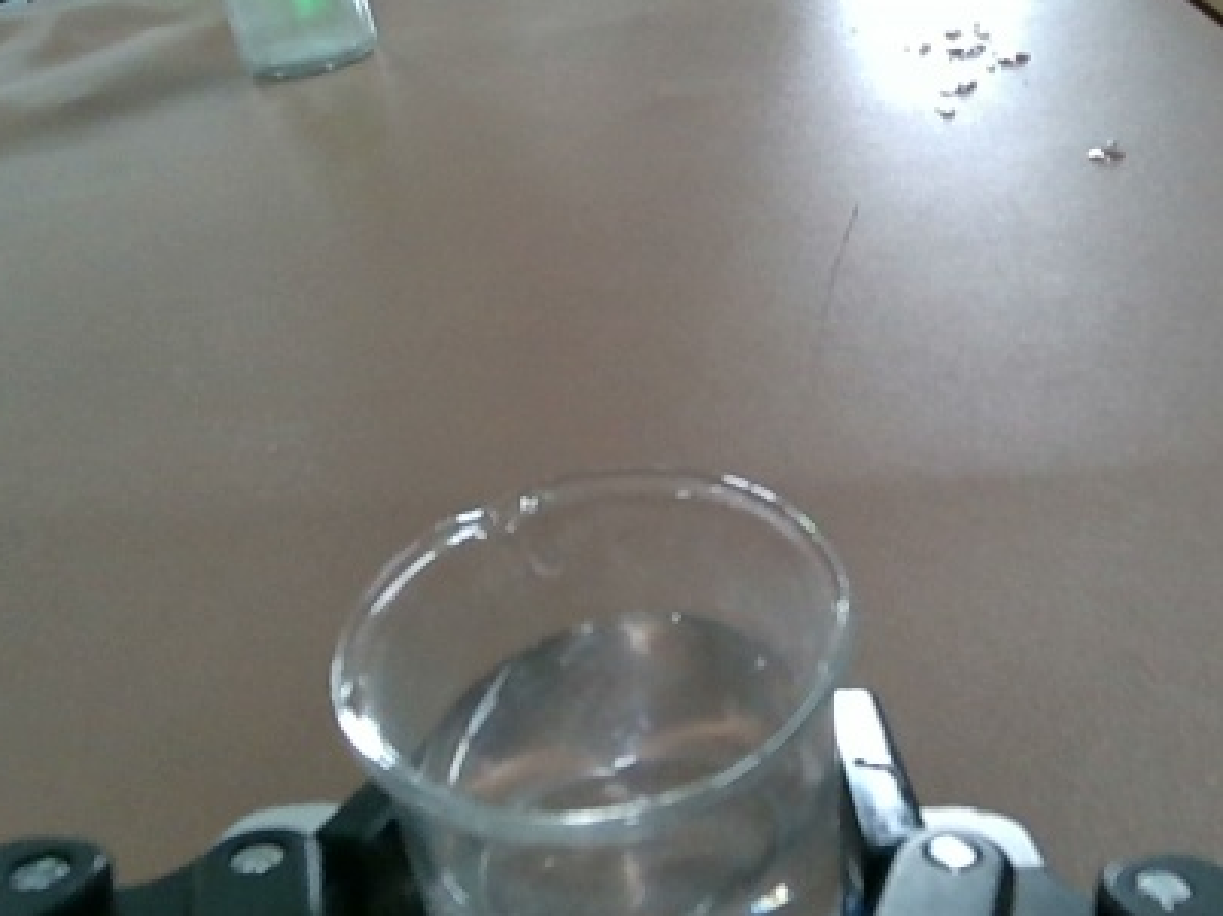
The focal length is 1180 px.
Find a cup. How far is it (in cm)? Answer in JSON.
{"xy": [600, 765], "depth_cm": 14.7}
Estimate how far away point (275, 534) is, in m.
0.247
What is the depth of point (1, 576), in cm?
24.6
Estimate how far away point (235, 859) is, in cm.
11.2
